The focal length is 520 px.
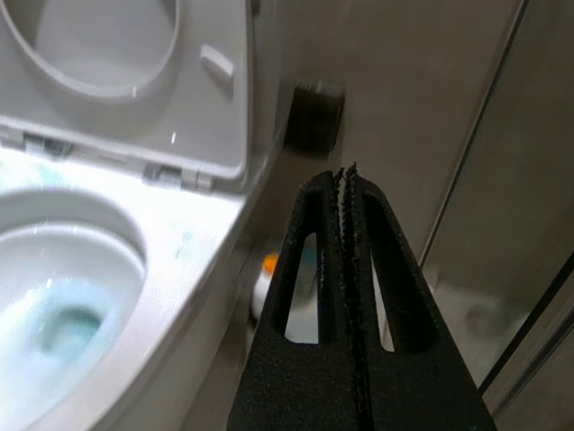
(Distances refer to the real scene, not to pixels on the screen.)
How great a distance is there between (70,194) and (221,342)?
44.1cm

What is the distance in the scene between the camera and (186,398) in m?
0.84

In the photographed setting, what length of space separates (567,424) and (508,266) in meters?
0.30

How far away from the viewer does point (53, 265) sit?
738 millimetres

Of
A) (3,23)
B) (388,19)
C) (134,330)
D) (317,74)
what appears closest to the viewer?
(134,330)

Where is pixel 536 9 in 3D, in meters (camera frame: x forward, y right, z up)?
(0.713, 0.342, 0.282)

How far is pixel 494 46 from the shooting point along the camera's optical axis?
0.79 meters

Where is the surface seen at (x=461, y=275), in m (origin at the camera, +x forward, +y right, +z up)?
(1.062, 0.356, -0.123)

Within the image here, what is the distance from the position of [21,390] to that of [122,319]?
0.15 meters

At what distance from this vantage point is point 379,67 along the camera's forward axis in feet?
2.82

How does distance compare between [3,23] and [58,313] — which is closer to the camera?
[3,23]

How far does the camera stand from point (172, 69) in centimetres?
59.9

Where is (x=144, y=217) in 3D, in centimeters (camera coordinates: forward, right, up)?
(66.1, -17.9, -0.3)

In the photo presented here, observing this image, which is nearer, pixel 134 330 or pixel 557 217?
pixel 134 330

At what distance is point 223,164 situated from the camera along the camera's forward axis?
0.66 meters

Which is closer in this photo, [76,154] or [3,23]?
[3,23]

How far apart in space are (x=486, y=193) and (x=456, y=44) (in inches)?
10.66

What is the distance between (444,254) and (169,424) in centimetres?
59.6

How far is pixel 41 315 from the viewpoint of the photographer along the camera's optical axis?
0.74 m

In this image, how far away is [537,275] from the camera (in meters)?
1.01

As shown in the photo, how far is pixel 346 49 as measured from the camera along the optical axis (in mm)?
851

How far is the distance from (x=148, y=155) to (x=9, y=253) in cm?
24.0

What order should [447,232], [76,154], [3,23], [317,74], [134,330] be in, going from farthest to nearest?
[447,232] > [317,74] > [76,154] > [3,23] > [134,330]
